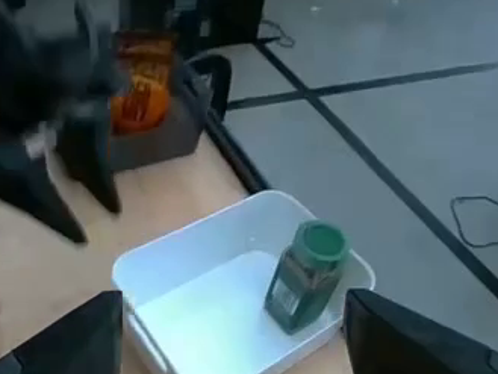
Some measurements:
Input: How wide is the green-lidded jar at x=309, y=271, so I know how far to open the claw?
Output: It's about 0.049 m across.
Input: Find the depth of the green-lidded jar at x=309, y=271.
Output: Its depth is about 0.393 m.
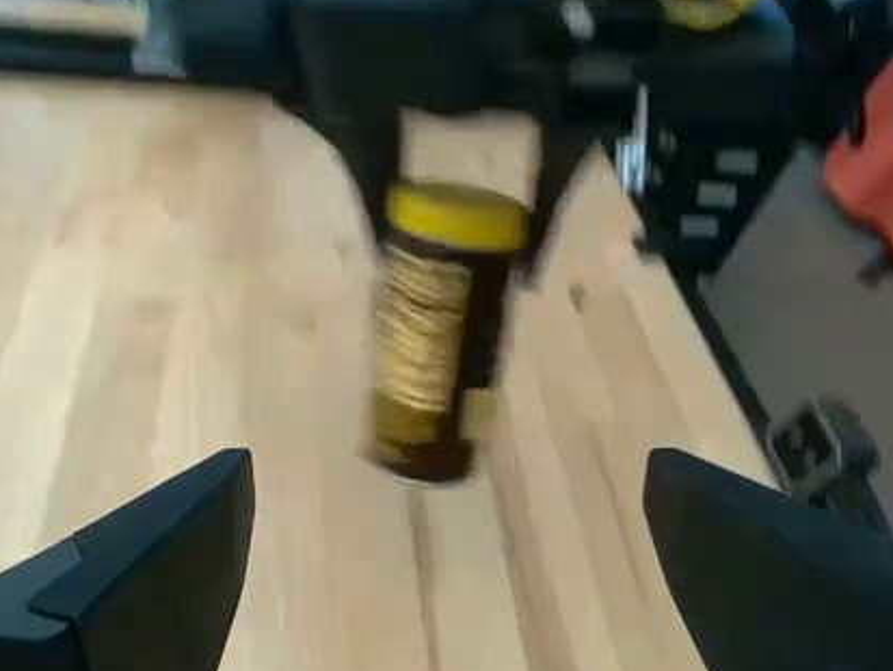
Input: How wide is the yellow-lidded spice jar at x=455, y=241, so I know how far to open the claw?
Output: It's about 0.047 m across.
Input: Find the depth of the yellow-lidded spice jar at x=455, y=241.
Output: Its depth is about 0.244 m.
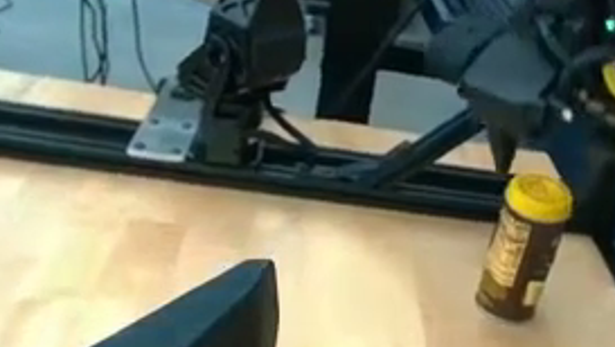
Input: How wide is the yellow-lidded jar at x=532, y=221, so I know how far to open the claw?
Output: It's about 0.048 m across.
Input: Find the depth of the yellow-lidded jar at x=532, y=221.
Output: Its depth is about 0.530 m.
